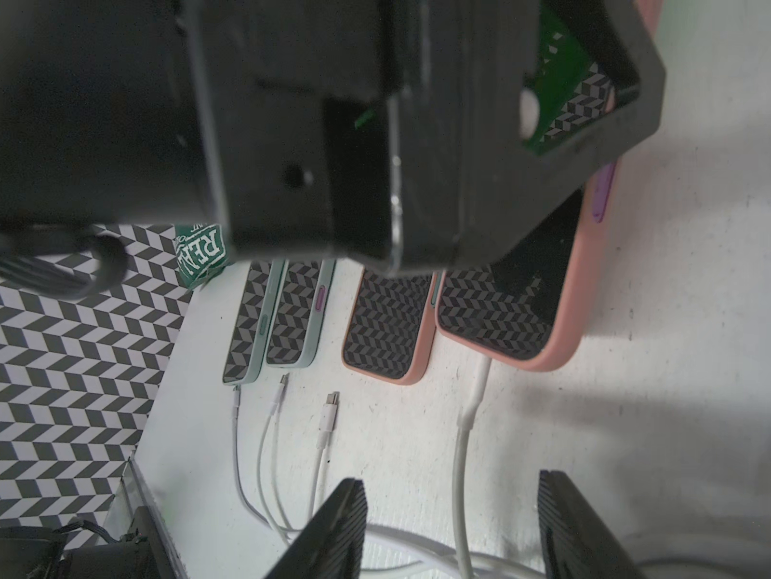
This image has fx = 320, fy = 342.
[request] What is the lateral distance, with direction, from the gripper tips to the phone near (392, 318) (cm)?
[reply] 1.9 cm left
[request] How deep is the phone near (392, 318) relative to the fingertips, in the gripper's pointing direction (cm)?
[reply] 9.8 cm
